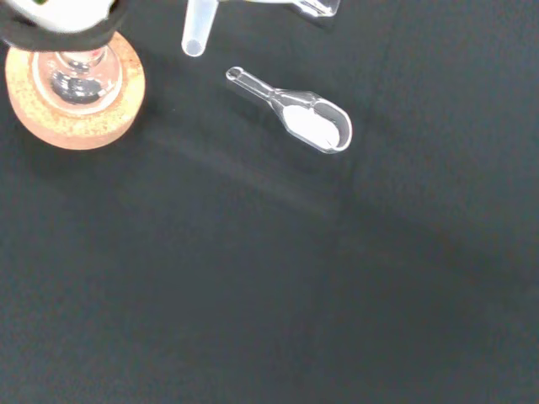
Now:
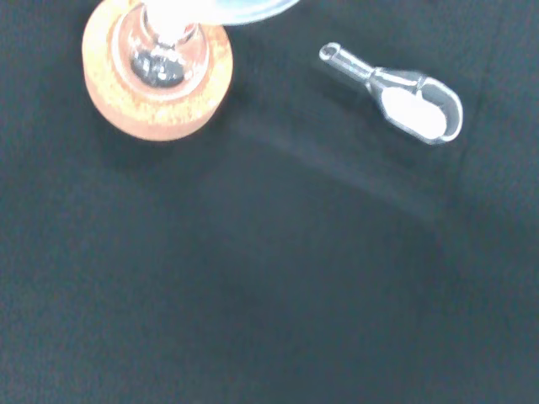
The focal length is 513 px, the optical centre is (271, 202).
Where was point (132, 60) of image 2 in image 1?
[51, 80]
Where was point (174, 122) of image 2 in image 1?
[91, 133]
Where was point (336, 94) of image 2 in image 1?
[242, 110]
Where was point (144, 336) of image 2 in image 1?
[65, 325]
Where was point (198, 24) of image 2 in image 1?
[107, 49]
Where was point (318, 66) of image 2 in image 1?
[226, 85]
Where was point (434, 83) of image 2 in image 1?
[326, 103]
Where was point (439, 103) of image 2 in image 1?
[332, 119]
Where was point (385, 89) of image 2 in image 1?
[285, 106]
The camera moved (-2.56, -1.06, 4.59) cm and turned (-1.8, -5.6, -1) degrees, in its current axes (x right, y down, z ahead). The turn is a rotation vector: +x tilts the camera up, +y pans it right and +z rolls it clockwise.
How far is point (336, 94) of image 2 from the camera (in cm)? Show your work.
Same point in image 1: (242, 110)
Lens distortion: small
Without the rotation = (242, 110) rotated by (1.8, 5.6, 1) degrees = (294, 93)
Disparity in x = 294 − 336 = -42 px
Pixels from centre = 294 − 271 = 23 px
Depth = (focal length × move right − pixels from centre × move ahead) / disparity = (513 × (-2.56) − 23 × 4.59) / (-42) = (-1313.28 − 105.57) / (-42) = -1418.85 / (-42) = 33.8 cm
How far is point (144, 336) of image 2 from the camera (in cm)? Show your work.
Same point in image 1: (65, 325)
Lens distortion: small
Without the rotation = (65, 325) rotated by (1.8, 5.6, 1) degrees = (120, 301)
Disparity in y = 301 − 336 = -35 px
Pixels from centre = 301 − 202 = 99 px
Depth = (focal length × move down − pixels from centre × move ahead) / disparity = (513 × (-1.06) − 99 × 4.59) / (-35) = (-543.78 − 454.41) / (-35) = -998.19 / (-35) = 28.5 cm
